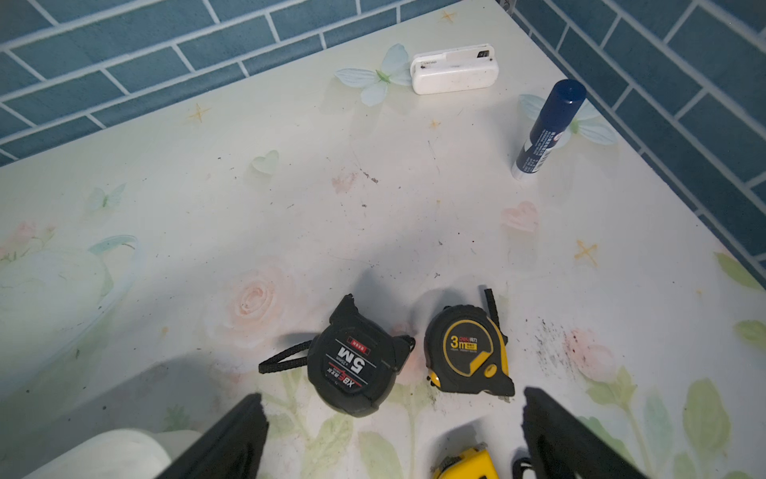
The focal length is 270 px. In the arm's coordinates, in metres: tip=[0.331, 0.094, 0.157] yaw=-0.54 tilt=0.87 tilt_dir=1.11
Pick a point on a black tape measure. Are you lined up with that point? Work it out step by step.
Black tape measure: at (466, 361)
Going straight down, the gripper lands at: (404, 384)
Gap right in the image ≈ 0.049 m
Gap up in the image ≈ 0.016 m
Image right, in the arm's axes = (cos(yaw), sin(yaw)) = (cos(-0.54), sin(-0.54)) = (0.858, -0.514)
Image up, in the arm's axes = (-sin(yaw), cos(yaw)) = (0.514, 0.858)
Move = gap right × image right + gap up × image up = 0.049 × (0.858, -0.514) + 0.016 × (0.514, 0.858) = (0.050, -0.011) m
New position = tip + move = (0.331, 0.094) + (0.050, -0.011) = (0.381, 0.083) m
Distance to move = √(0.050² + (-0.011)²) = 0.051 m
Lined up (within 0.02 m)? 0.051 ≥ 0.02, so no
